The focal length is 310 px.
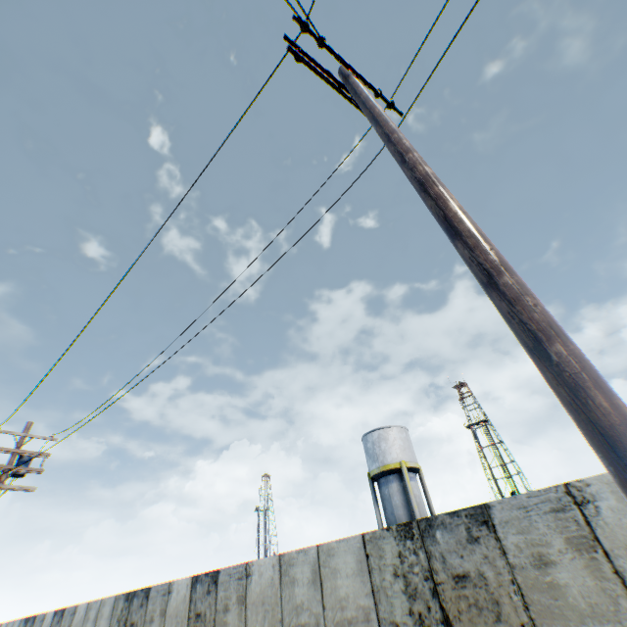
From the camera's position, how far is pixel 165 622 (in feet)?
29.3

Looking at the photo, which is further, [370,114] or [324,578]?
[324,578]

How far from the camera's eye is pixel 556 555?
429 centimetres

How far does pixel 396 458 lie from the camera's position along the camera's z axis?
24656 mm

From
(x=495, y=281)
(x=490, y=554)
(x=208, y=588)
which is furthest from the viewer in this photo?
(x=208, y=588)

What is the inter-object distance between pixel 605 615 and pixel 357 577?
12.2 ft

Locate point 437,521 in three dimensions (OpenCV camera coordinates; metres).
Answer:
(2.15, 3.61, 5.43)

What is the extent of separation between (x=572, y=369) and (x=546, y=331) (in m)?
0.23

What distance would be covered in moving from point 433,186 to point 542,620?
569 cm

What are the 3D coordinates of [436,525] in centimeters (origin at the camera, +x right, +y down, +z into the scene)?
(212, 367, 542)

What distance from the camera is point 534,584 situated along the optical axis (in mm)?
4324

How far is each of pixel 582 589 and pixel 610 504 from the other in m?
1.13

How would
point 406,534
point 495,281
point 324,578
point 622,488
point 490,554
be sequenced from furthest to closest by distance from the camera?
point 324,578 → point 406,534 → point 490,554 → point 495,281 → point 622,488

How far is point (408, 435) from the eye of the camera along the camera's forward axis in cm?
2664

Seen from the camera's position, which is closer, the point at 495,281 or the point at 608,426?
the point at 608,426

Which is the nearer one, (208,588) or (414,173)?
(414,173)

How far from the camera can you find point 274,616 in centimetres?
673

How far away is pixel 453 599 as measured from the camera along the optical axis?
4844 mm

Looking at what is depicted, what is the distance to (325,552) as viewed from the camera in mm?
6570

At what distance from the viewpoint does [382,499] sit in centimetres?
2433

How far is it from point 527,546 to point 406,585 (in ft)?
7.01

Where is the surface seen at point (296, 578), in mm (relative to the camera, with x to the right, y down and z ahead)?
(-370, 5719, 6766)

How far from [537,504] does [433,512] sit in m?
23.4
